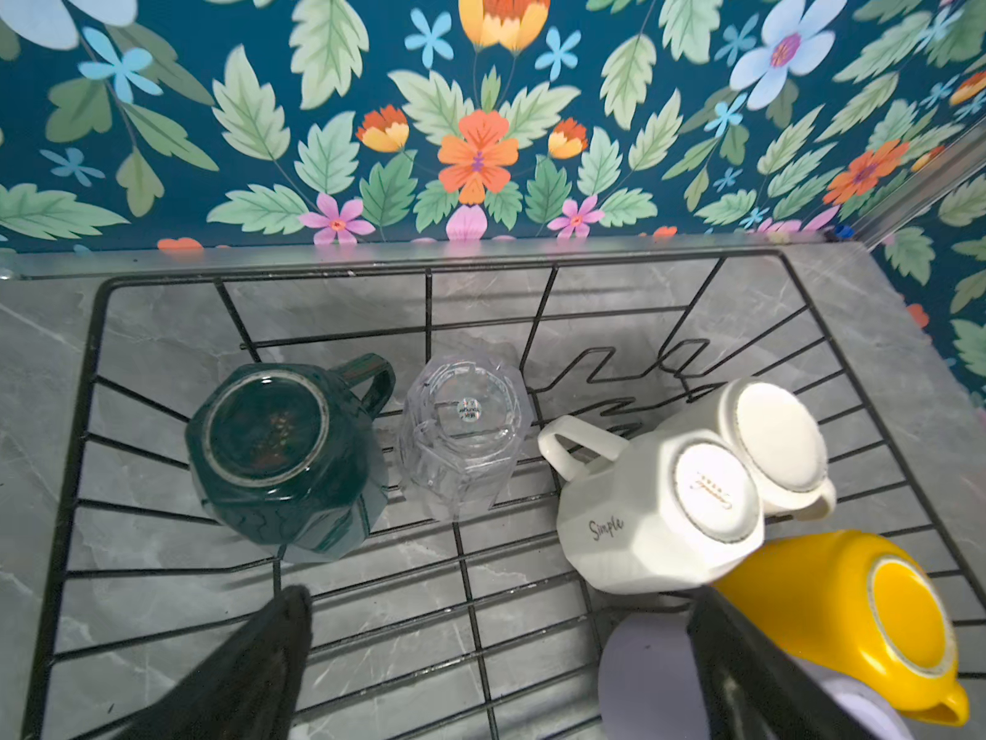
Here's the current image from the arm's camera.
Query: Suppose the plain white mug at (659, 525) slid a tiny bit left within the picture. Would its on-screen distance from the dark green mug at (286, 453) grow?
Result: No.
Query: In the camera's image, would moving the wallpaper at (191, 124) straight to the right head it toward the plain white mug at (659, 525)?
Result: Yes.
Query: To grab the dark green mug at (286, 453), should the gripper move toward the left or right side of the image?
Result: Left.
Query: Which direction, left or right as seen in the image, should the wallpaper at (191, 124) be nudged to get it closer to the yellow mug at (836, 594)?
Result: Right.
